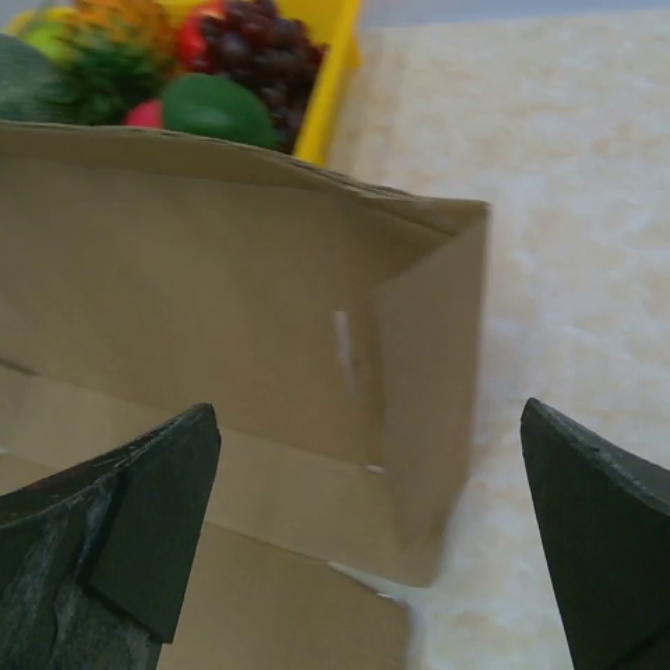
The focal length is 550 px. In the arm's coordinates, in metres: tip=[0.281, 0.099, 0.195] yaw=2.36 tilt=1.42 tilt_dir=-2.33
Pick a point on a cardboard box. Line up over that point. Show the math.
Cardboard box: at (159, 272)
Going straight down, the gripper lands at: (431, 543)
Error right in the image ≈ -0.117 m
Error up in the image ≈ 0.107 m
Image right, in the arm's axes = (cos(yaw), sin(yaw)) = (cos(2.36), sin(2.36)) = (-0.710, 0.704)
Image up, in the arm's axes = (-sin(yaw), cos(yaw)) = (-0.704, -0.710)
Move = error right · image right + error up · image up = -0.117 · (-0.710, 0.704) + 0.107 · (-0.704, -0.710) = (0.008, -0.158) m
Target = tip + move = (0.281, 0.099) + (0.008, -0.158) = (0.289, -0.059) m
Distance to move = √(0.008² + (-0.158)²) = 0.158 m
Lined up before moving (within 0.02 m)? 0.158 ≥ 0.02, so no
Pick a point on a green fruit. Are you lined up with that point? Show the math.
Green fruit: at (207, 105)
Going straight down, the gripper lands at: (431, 543)
Error right in the image ≈ -0.126 m
Error up in the image ≈ 0.259 m
Image right, in the arm's axes = (cos(yaw), sin(yaw)) = (cos(2.36), sin(2.36)) = (-0.710, 0.704)
Image up, in the arm's axes = (-sin(yaw), cos(yaw)) = (-0.704, -0.710)
Move = error right · image right + error up · image up = -0.126 · (-0.710, 0.704) + 0.259 · (-0.704, -0.710) = (-0.093, -0.273) m
Target = tip + move = (0.281, 0.099) + (-0.093, -0.273) = (0.188, -0.174) m
Distance to move = √((-0.093)² + (-0.273)²) = 0.288 m
Lined up (within 0.02 m)? 0.288 ≥ 0.02, so no
